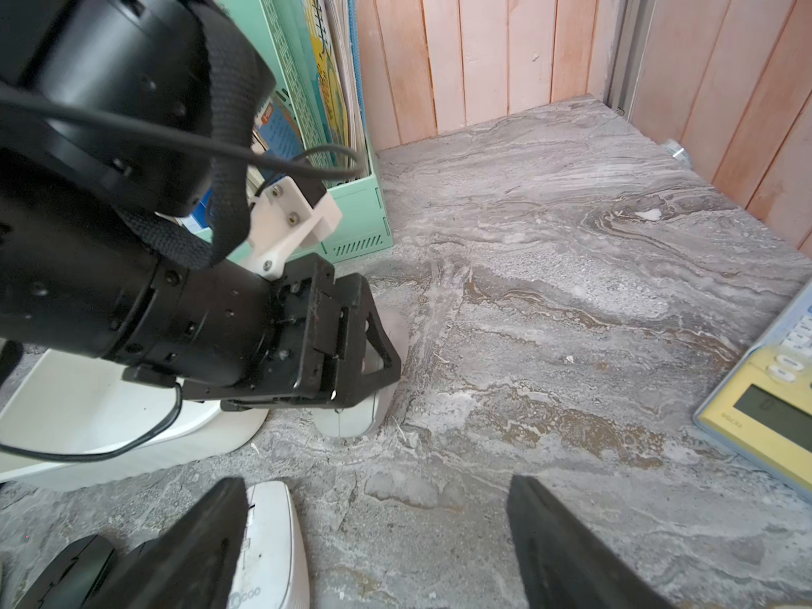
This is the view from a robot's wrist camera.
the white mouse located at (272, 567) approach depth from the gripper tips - 5.4 cm
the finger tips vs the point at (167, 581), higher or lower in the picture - Higher
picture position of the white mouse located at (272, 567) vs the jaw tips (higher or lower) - Lower
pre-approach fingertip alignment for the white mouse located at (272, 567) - Left by 7.0 cm, down by 13.8 cm
